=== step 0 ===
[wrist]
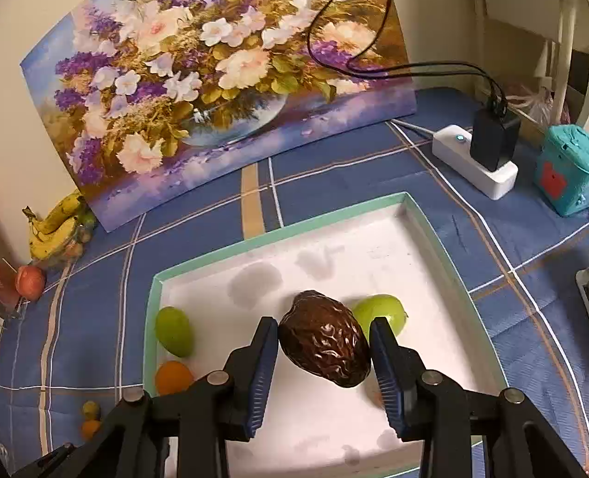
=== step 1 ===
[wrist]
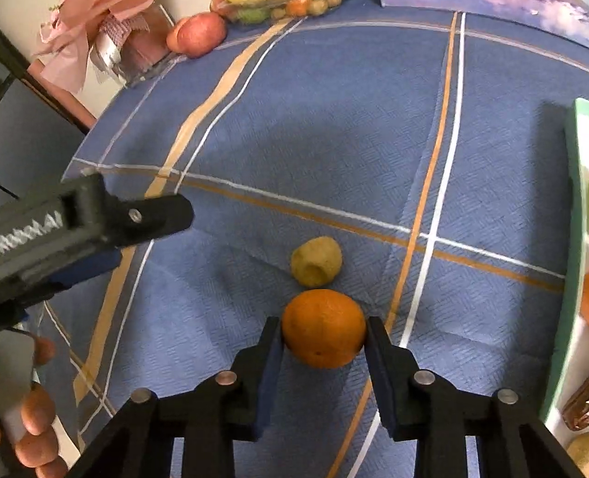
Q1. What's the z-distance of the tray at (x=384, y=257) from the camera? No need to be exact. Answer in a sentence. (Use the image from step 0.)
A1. I'd say 260 mm.

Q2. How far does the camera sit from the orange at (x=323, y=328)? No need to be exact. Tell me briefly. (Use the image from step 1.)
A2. 105 mm.

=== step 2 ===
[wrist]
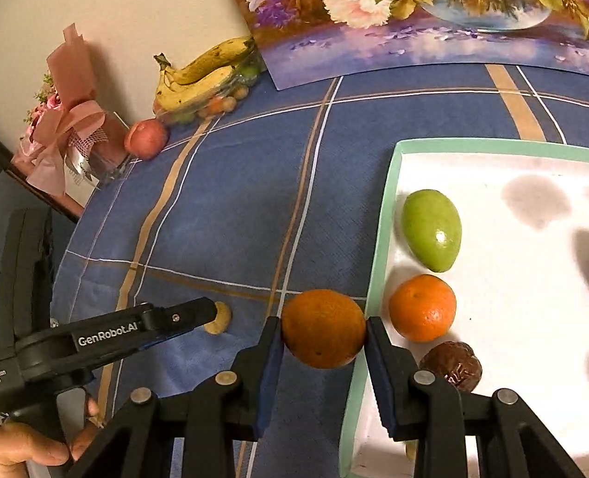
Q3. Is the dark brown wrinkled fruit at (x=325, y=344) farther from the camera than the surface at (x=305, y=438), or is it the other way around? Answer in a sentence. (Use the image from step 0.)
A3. The surface at (x=305, y=438) is the more distant one.

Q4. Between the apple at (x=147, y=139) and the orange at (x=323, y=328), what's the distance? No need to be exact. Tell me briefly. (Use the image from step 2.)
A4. About 489 mm apart.

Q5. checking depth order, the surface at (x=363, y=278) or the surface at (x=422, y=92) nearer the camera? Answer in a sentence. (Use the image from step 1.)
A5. The surface at (x=363, y=278) is nearer.

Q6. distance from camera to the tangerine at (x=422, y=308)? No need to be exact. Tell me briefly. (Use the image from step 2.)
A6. 134 mm, roughly.

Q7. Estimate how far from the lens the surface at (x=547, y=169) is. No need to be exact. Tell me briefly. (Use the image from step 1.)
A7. 118 mm or so.

